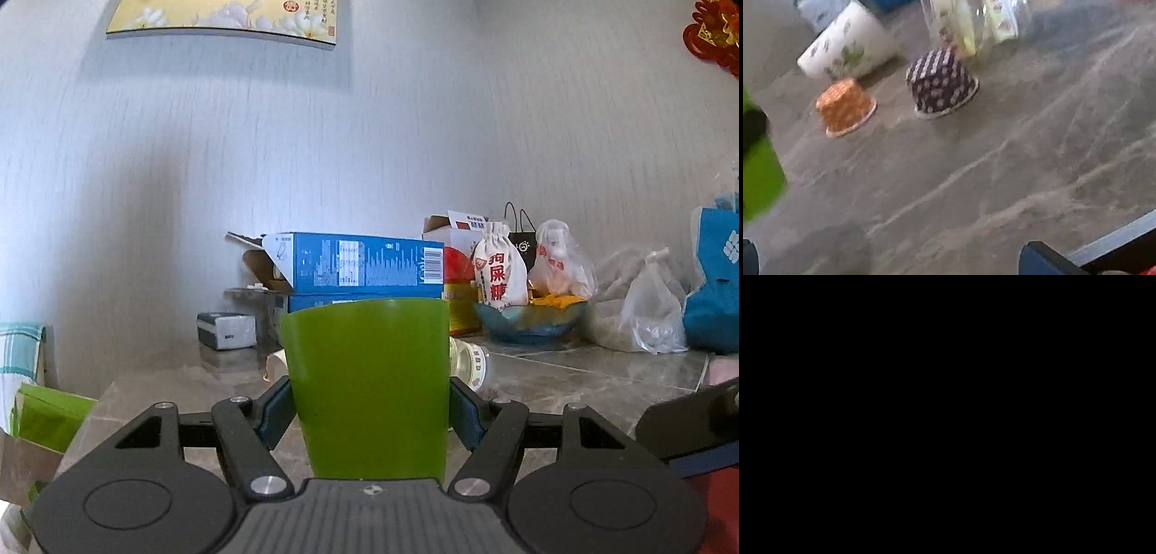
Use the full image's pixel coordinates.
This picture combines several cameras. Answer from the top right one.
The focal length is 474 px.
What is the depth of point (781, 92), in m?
0.566
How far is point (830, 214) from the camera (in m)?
0.281
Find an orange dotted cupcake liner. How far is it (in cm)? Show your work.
Pixel: (844, 107)
Edges: (824, 127), (864, 88)
Size in the image = √((864 - 824)² + (127 - 88)²) = 56 px
True size ≈ 4.4 cm
Depth = focal length × true size / size in the image = 474 × 4.4 / 56 = 37.2 cm
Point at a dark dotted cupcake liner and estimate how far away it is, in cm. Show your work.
Pixel: (941, 83)
Edges: (911, 97), (968, 68)
Size in the image = √((968 - 911)² + (97 - 68)²) = 64 px
True size ≈ 4.2 cm
Depth = focal length × true size / size in the image = 474 × 4.2 / 64 = 31.1 cm
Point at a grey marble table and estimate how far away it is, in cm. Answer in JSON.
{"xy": [1116, 106], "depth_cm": 21.7}
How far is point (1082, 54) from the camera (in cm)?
27.4
